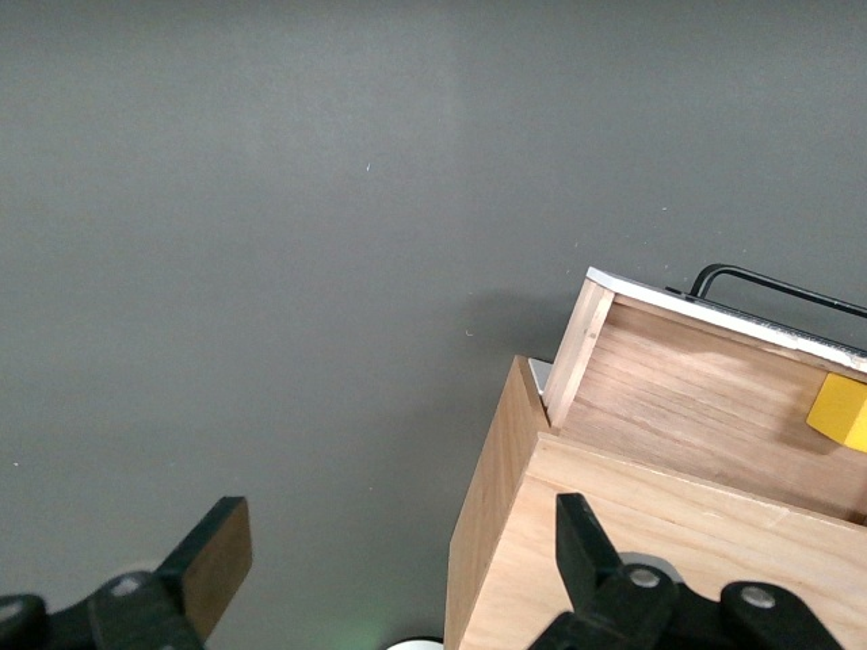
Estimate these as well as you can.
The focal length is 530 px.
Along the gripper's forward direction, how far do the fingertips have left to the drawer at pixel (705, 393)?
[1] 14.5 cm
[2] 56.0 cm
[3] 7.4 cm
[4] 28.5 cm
4
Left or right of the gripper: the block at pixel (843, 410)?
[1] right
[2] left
1
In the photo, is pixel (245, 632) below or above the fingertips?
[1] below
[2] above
1
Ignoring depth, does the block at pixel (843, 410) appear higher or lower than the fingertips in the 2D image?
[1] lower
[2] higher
2
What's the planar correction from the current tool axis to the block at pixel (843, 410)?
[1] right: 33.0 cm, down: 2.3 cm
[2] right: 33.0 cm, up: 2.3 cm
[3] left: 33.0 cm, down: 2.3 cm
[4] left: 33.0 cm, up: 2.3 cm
1
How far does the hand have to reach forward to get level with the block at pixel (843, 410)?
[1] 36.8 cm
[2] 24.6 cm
2
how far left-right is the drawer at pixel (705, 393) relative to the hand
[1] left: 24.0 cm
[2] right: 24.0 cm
2
